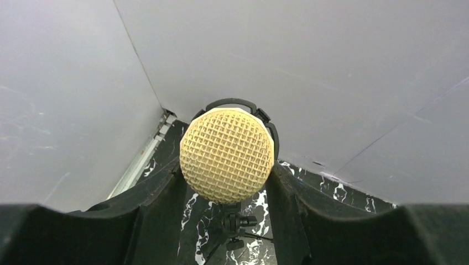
[request] The yellow mic — how wide is it in reality in centimeters?
[reply] 4.6
[request] Estimate the distance between the camera and the yellow mic. (Unit: centimeters)
[reply] 11.3
